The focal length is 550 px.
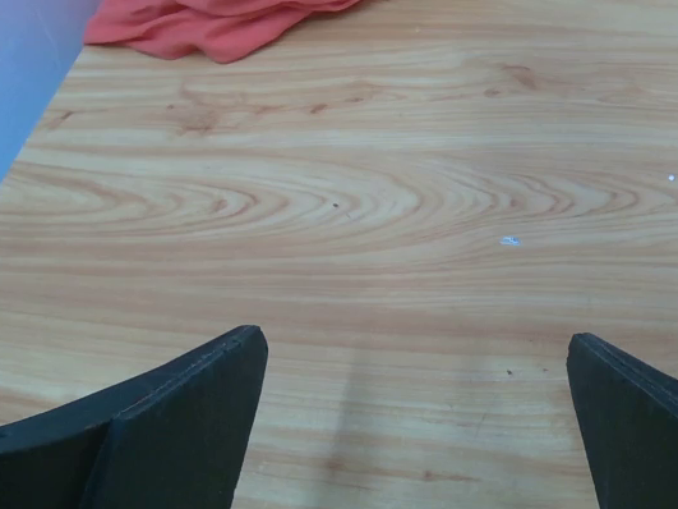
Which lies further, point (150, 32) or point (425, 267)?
point (150, 32)

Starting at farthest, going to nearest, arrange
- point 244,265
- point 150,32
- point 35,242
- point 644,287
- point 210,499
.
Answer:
point 150,32 > point 35,242 > point 244,265 > point 644,287 > point 210,499

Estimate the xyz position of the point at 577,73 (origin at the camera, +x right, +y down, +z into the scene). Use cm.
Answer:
(12.8, -9.7, 28.4)

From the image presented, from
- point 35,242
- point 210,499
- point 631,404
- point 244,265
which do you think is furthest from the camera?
point 35,242

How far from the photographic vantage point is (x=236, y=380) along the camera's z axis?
0.458 ft

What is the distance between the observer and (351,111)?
0.307m

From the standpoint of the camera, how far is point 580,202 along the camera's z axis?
243 millimetres

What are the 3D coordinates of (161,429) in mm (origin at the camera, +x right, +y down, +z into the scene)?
(-31, 31, 100)

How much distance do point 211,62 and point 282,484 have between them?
257mm

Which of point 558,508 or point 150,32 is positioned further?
point 150,32

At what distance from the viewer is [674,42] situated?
0.280 meters

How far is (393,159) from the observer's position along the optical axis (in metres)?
0.283

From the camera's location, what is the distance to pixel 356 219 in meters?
0.269

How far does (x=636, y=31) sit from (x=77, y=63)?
347 mm

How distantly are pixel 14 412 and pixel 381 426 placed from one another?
0.164 meters

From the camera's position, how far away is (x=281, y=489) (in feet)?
0.693

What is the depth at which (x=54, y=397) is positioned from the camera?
257 mm

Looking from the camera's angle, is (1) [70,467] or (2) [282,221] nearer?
(1) [70,467]

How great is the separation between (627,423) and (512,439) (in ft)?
0.343

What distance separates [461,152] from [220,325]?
5.62 inches

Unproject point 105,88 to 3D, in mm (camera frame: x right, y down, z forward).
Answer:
(-143, -102, 365)

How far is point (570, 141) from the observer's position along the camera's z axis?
263 mm

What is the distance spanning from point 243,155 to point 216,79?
6.8cm
